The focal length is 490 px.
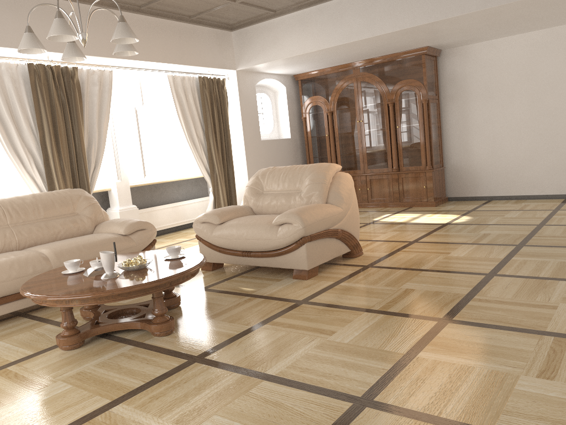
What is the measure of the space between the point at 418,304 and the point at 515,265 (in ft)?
3.72

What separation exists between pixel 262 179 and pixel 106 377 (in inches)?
108

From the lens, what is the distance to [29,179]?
5.05 m

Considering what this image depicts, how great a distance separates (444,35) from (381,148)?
1.94 meters

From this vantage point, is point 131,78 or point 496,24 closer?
point 496,24

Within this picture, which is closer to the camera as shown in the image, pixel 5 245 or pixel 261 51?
pixel 5 245

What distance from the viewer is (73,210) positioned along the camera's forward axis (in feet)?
15.2

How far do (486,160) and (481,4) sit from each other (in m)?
2.72

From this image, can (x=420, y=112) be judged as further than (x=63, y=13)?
Yes

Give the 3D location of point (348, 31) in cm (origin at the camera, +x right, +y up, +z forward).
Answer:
(82, 225, 612)

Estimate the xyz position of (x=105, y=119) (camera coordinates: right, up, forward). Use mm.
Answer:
(-2077, 1086, 5747)

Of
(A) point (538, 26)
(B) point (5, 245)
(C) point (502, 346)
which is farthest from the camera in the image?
(A) point (538, 26)

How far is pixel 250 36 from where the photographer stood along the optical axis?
704 cm

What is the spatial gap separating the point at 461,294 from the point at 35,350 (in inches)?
107

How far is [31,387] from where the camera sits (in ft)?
8.17

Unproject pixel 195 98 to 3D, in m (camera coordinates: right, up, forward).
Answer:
(-1.23, 1.61, 6.90)

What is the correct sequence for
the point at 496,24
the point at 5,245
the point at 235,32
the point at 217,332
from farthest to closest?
the point at 235,32 > the point at 496,24 > the point at 5,245 > the point at 217,332

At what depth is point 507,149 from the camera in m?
7.09

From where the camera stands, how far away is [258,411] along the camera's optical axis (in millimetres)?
2025

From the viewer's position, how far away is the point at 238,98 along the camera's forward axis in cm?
736

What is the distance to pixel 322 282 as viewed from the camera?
12.6 feet

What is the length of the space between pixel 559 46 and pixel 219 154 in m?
4.82

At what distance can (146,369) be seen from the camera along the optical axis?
8.40 feet
